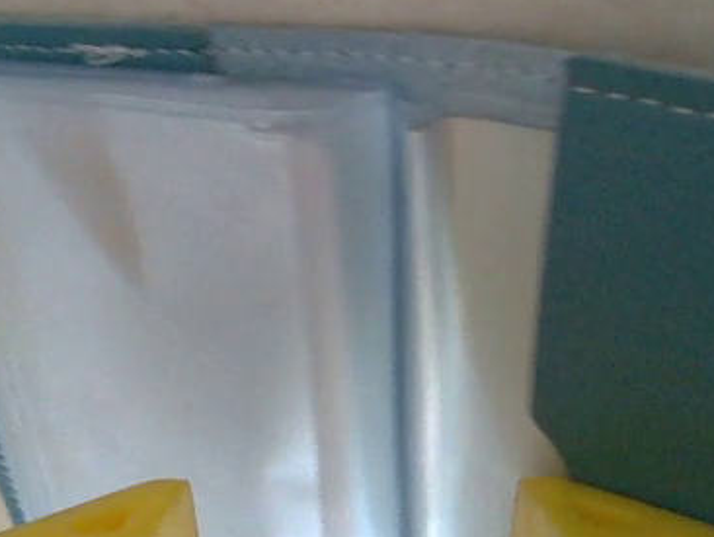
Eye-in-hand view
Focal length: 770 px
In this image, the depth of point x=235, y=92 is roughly 3 inches.
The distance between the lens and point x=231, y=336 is 4 inches.
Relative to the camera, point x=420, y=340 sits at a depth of 4 inches.
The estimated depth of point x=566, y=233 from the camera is 3 inches.
